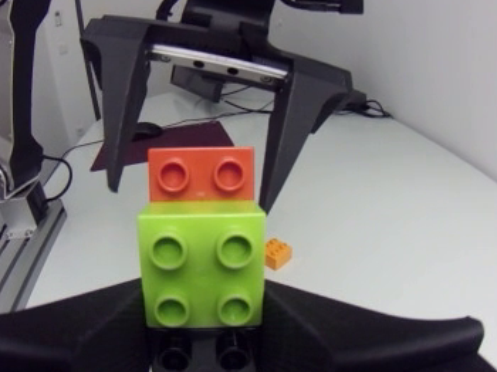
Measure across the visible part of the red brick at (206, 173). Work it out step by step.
Actual size ≈ 3.3 cm
Opposite edges: (148, 175), (255, 173)
Apparent size = sqrt((255 - 148)^2 + (175 - 173)^2) = 107 px
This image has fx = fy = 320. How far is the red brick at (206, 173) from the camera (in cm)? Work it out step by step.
Depth = focal length * actual size / apparent size = 320 * 3.3 / 107 = 9.9 cm
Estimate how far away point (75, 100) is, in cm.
269.0
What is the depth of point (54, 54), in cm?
248.1
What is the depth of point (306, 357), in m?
0.051
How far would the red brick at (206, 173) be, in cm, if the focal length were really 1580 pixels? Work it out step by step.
Depth = focal length * actual size / apparent size = 1580 * 3.3 / 107 = 48.7 cm
